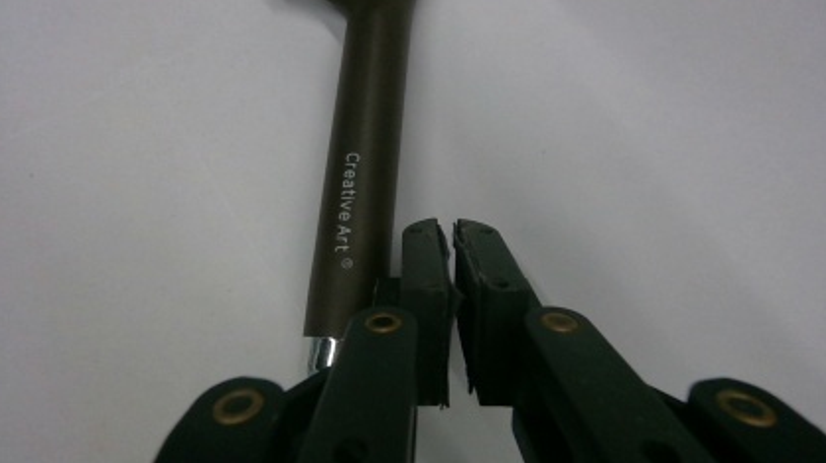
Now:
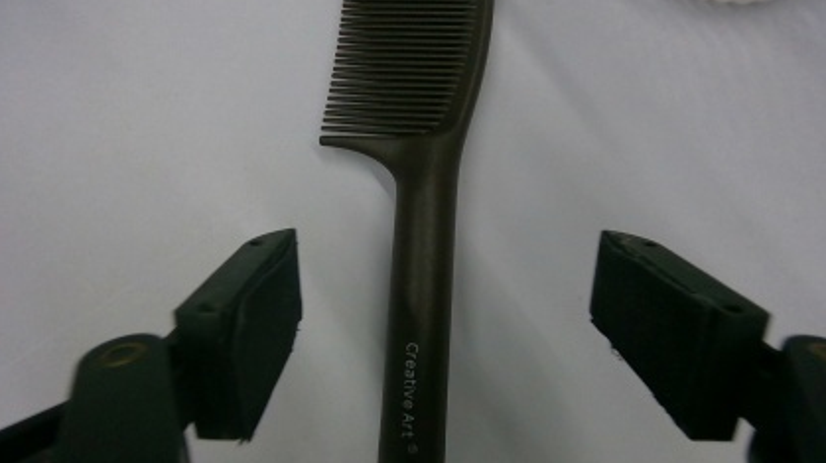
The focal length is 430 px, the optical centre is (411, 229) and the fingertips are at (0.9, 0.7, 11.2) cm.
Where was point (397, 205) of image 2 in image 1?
[345, 43]
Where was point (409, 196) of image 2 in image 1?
[358, 28]
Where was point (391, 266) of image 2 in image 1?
[335, 96]
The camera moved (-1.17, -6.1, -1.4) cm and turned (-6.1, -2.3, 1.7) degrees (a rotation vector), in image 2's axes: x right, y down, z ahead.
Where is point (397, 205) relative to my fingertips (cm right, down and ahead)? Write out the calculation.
Same point in image 1: (345, 43)
Lens distortion: small
Without the rotation = (345, 43) rotated by (6.1, 2.3, -1.7) degrees = (353, -11)
Parallax in y = -11 − 205 = -216 px
Pixels from centre = -11 − 229 = -240 px
Depth = (focal length × move down − pixels from centre × move ahead) ÷ parallax = (430 × (-6.1) − (-240) × (-1.4)) ÷ (-216) = (-2623 − 336) ÷ (-216) = -2959 ÷ (-216) = 13.7 cm
Right of the camera = (x − centre x) × depth ÷ focal length = (397 − 411) × 13.7 ÷ 430 = -0.4 cm
Down from the camera = (y − centre y) × depth ÷ focal length = (205 − 229) × 13.7 ÷ 430 = -0.8 cm
Offset = (right, down, depth) − fingertips = (-0.4, -0.8, 13.7) − (0.9, 0.7, 11.2) = (-1.3, -1.5, 2.5) cm
Would the fingertips close on that exact spot? no
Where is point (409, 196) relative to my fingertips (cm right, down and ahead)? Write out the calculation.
Same point in image 1: (358, 28)
Lens distortion: small
Without the rotation = (358, 28) rotated by (6.1, 2.3, -1.7) degrees = (366, -28)
Parallax in y = -28 − 196 = -224 px
Pixels from centre = -28 − 229 = -257 px
Depth = (focal length × move down − pixels from centre × move ahead) ÷ parallax = (430 × (-6.1) − (-257) × (-1.4)) ÷ (-224) = (-2623 − 359.8) ÷ (-224) = -2982.8 ÷ (-224) = 13.3 cm
Right of the camera = (x − centre x) × depth ÷ focal length = (409 − 411) × 13.3 ÷ 430 = -0.1 cm
Down from the camera = (y − centre y) × depth ÷ focal length = (196 − 229) × 13.3 ÷ 430 = -1.0 cm
Offset = (right, down, depth) − fingertips = (-0.1, -1.0, 13.3) − (0.9, 0.7, 11.2) = (-1.0, -1.7, 2.1) cm
Would the fingertips close on that exact spot? no
